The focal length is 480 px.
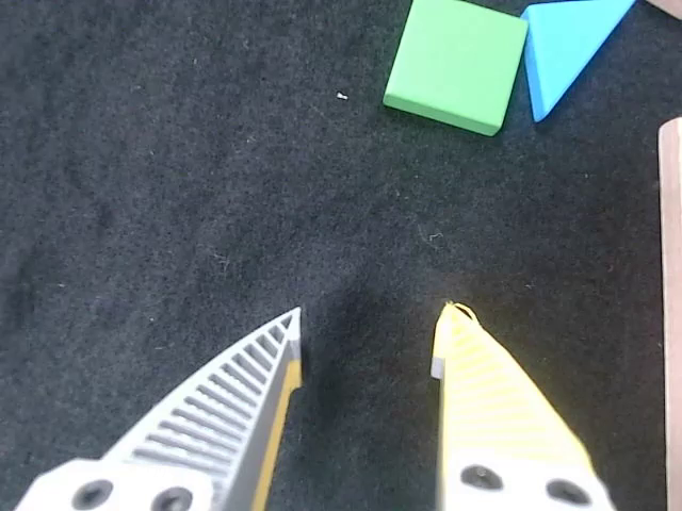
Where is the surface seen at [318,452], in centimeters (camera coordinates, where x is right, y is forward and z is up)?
(-0.7, 14.2, -5.8)

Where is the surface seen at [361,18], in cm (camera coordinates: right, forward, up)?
(0.7, 16.1, 7.9)

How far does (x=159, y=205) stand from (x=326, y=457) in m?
0.092

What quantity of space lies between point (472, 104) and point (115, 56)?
0.380ft

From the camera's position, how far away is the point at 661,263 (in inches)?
5.96

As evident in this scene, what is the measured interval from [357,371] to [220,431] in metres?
0.065

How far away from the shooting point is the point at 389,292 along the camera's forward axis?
0.149 metres

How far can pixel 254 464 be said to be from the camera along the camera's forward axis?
0.088 m

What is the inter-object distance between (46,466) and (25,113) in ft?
0.358

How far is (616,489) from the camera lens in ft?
0.466

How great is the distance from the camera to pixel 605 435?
0.144 meters

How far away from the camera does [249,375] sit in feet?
0.343

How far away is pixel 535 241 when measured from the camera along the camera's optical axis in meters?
0.152

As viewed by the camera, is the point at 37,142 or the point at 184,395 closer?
the point at 184,395

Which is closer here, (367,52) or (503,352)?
(503,352)

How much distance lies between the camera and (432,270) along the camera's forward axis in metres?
0.150

